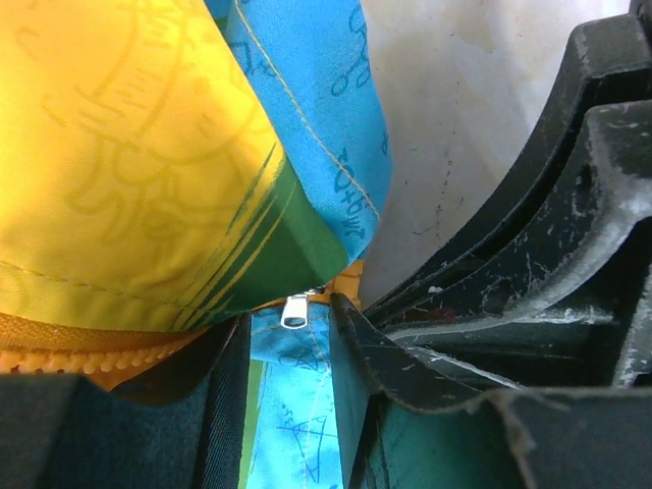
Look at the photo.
In this picture, how far from the camera is the spot at <453, 261> in mm?
Answer: Depth: 124 mm.
Of the spot at <561, 375> and the spot at <528, 318>, which sits deeper in the scene?
Answer: The spot at <561, 375> is further.
Report the depth value at the spot at <510, 283>. (in mm)
Answer: Roughly 96 mm.
Could you estimate how far the spot at <206, 273> is from the camera in mm?
Answer: 83 mm or so.
Say the depth of the spot at <524, 423>. (in mm)
Answer: Somewhere near 34 mm.
How far is the spot at <355, 187> from me, looking through this camera in mm?
Answer: The spot at <355, 187> sits about 112 mm away.
